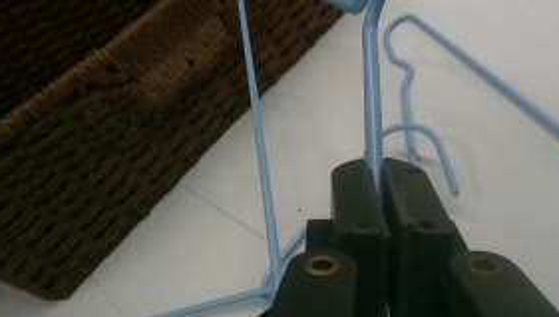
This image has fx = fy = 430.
1. What's the camera's distance to pixel <162, 108>? Roughly is fine. Write numbers in words.
Three hundred twenty millimetres
2. Estimate the distance from the camera to pixel <170, 214>. Roughly is fine. Write numbers in words.
Three hundred thirty-two millimetres
3. is pixel <217, 48> closer than 190 millimetres to the camera
Answer yes or no.
No
4. How far off is pixel <195, 128> from whoever took this picture? Roughly is fine. Write numbers in words.
Three hundred forty-six millimetres
5. How far does pixel <239, 216> lie from the point of view of this shot? Roughly is fine. Write numbers in words.
Three hundred two millimetres
6. What depth would a depth sensor at the camera report for pixel <186, 98>? Roughly is fine. Write numbers in words.
Three hundred thirty-five millimetres
7. Are the camera and pixel <542, 32> more than 610 millimetres apart? Answer yes or no.
No
